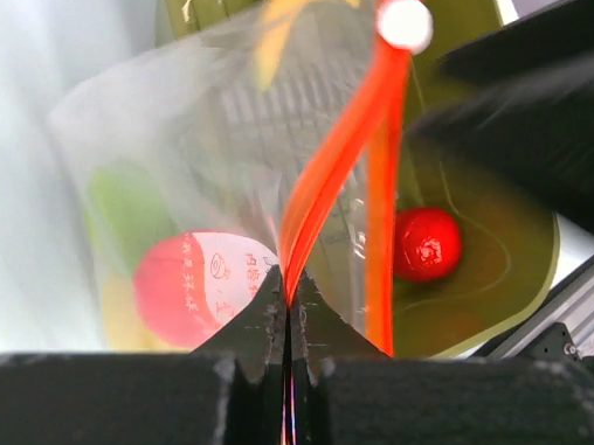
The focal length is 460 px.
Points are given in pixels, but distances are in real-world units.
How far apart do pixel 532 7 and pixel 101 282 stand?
703mm

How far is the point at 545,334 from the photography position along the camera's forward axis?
1.951ft

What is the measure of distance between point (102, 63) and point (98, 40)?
2.2 centimetres

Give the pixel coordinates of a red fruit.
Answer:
(191, 289)

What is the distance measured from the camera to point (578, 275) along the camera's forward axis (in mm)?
648

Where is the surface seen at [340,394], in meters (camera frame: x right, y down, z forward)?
(0.003, 0.012, 0.032)

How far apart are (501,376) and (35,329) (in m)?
0.411

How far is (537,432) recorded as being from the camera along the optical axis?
30mm

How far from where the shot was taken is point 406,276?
450mm

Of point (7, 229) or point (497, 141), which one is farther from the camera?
point (7, 229)

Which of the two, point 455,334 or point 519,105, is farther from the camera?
point 455,334

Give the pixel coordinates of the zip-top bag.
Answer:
(198, 147)

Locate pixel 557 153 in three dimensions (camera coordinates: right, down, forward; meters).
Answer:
(0.090, -0.024, 0.155)

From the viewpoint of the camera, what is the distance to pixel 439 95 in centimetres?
44.9

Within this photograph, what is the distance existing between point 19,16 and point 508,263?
477mm

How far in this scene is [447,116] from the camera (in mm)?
168

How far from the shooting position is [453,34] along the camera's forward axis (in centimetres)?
41.8

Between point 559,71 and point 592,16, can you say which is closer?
point 559,71

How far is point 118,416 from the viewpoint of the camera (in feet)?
0.098
